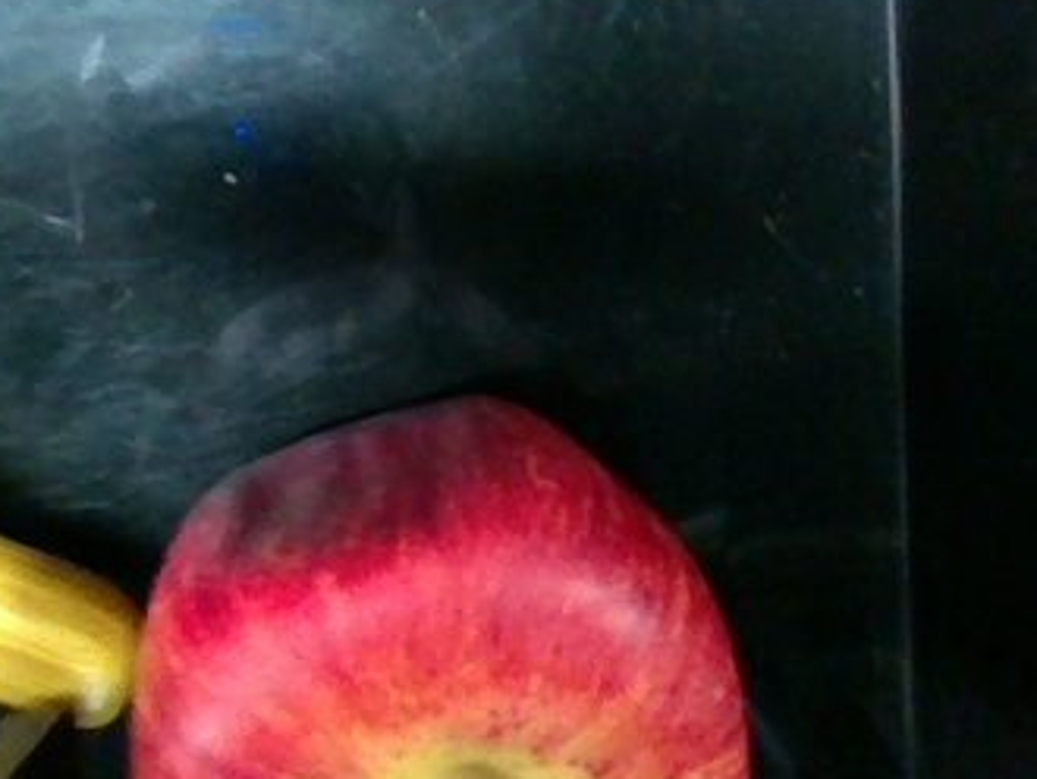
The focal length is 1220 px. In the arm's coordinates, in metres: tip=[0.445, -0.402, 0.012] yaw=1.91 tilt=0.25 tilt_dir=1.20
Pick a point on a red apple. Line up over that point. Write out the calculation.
Red apple: at (438, 761)
Going straight down, the gripper lands at: (429, 659)
Offset right in the picture ~ -0.006 m
Offset up in the picture ~ 0.028 m, after correcting for the viewing angle (in raw pixels, the point is below the landing spot)
Picture right, in the arm's axes = (cos(yaw), sin(yaw)) = (cos(1.91), sin(1.91)) = (-0.333, 0.943)
Picture up, in the arm's axes = (-sin(yaw), cos(yaw)) = (-0.943, -0.333)
Move = offset right * picture right + offset up * picture up = -0.006 * (-0.333, 0.943) + 0.028 * (-0.943, -0.333) = (-0.024, -0.015) m
New position = tip + move = (0.445, -0.402) + (-0.024, -0.015) = (0.421, -0.417) m
Length of the move = sqrt((-0.024)**2 + (-0.015)**2) = 0.028 m
Lined up already (within 0.02 m)? 0.028 >= 0.02, so no
